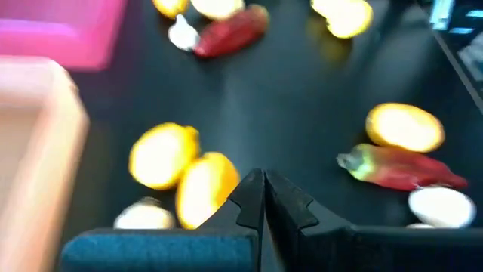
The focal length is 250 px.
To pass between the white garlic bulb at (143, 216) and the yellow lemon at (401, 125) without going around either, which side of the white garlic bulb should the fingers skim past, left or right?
right

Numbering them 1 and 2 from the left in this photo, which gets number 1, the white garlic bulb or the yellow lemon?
the white garlic bulb

